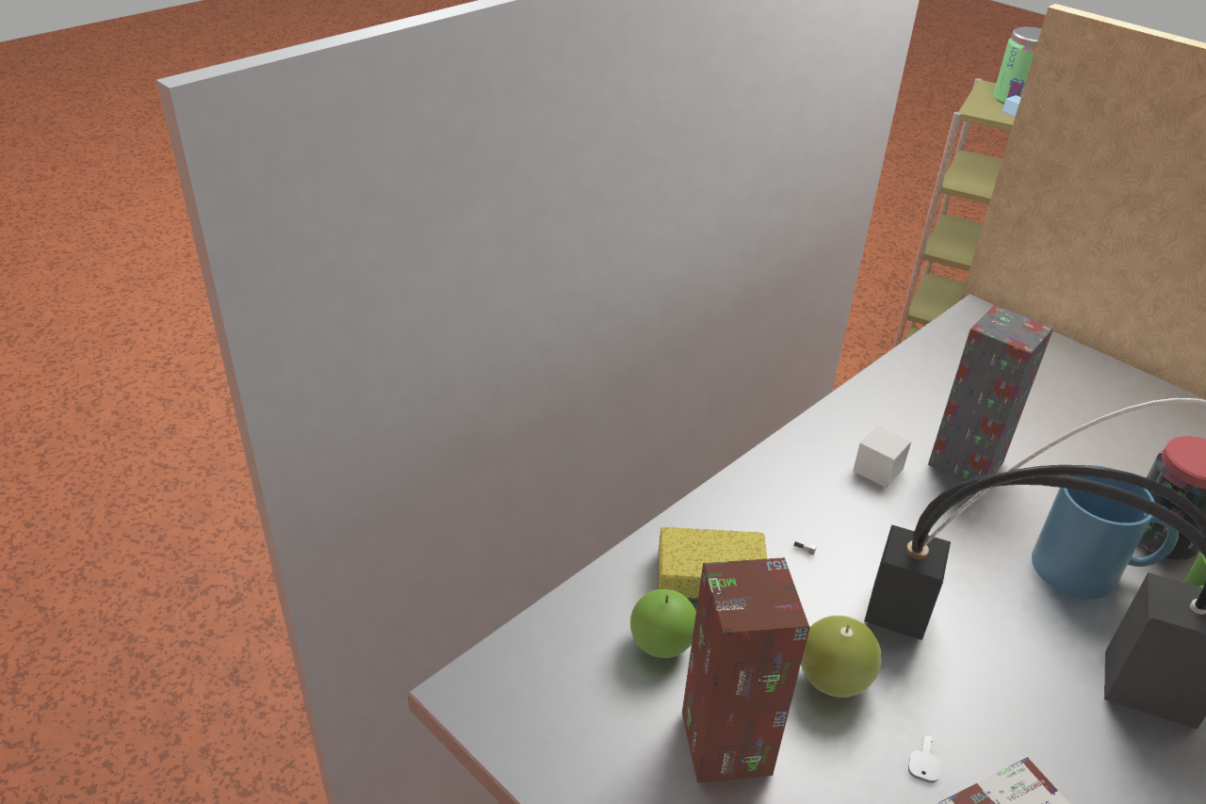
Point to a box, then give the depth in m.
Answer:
(988, 393), 1.123 m

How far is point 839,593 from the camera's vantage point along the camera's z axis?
105.7cm

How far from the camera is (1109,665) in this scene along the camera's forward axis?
3.211ft

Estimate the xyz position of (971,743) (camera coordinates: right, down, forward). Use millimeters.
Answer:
(333, 308, 923)

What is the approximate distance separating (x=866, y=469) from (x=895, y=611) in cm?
23.0

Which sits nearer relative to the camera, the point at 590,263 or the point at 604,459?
the point at 590,263

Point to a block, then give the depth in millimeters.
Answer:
(881,456), 1169 millimeters

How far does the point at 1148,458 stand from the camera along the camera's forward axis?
124.8 centimetres

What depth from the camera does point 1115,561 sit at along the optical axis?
1.03 m

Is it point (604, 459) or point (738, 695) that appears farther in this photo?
point (604, 459)

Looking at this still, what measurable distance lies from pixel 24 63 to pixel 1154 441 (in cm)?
428.5

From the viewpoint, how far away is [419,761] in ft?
4.62

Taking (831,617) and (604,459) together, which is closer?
(831,617)

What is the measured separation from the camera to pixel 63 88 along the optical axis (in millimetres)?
3852

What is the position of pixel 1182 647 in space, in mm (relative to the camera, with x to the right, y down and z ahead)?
(507, 215, 895)

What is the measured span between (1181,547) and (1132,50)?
1.956 feet

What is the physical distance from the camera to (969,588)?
1069mm

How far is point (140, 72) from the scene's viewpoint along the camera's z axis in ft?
13.14

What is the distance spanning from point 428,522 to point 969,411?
24.61 inches
